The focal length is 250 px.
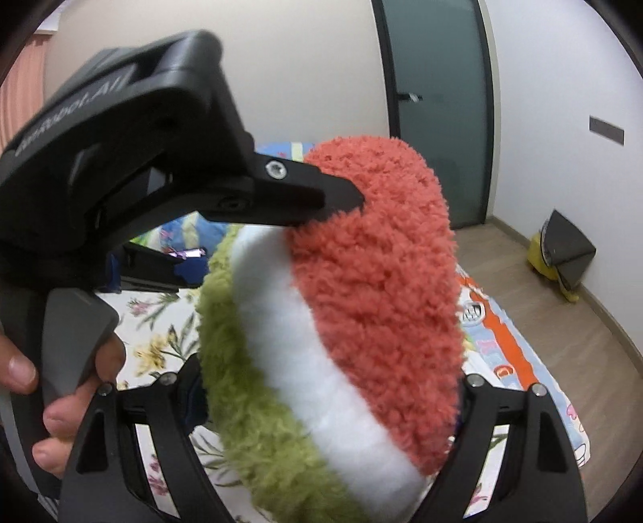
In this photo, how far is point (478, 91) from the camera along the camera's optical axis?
43.92 inches

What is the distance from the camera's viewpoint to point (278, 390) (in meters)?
0.063

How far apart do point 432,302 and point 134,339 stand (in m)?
0.646

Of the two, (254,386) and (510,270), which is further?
(510,270)

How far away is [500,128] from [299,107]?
4.746ft

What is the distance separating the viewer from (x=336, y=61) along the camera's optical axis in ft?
3.161

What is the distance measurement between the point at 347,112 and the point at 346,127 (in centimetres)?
9.0

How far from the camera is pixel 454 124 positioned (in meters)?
1.239

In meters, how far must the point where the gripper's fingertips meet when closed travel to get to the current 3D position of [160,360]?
0.460

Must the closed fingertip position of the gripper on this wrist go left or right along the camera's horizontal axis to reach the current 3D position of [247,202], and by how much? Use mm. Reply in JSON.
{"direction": "left", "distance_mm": 20}

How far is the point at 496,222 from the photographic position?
5.296 feet

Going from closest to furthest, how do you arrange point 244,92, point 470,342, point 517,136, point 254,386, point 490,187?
1. point 254,386
2. point 470,342
3. point 244,92
4. point 517,136
5. point 490,187

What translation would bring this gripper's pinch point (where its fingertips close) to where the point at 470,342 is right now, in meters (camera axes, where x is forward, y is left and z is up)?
(0.214, -0.246, -0.099)

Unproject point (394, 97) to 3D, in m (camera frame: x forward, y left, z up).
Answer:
(1.106, -0.395, 0.906)

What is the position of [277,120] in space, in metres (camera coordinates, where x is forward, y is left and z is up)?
(1.092, 0.231, 0.714)

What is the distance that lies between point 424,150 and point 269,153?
3.049 feet

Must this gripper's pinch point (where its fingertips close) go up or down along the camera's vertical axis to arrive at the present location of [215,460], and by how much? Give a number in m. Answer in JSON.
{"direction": "down", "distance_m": 0.246}

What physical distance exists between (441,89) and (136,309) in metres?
1.818

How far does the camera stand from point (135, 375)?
0.362m

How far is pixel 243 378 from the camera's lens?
0.218 feet

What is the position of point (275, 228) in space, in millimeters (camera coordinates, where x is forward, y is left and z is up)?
(76, 15, 10)

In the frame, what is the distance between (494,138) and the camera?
1304 mm

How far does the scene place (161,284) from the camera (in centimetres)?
12.5

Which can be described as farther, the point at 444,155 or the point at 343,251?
the point at 444,155

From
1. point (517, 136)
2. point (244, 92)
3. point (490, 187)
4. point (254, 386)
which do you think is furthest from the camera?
point (490, 187)

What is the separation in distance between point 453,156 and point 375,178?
5.494 ft

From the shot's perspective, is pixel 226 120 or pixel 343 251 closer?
pixel 226 120
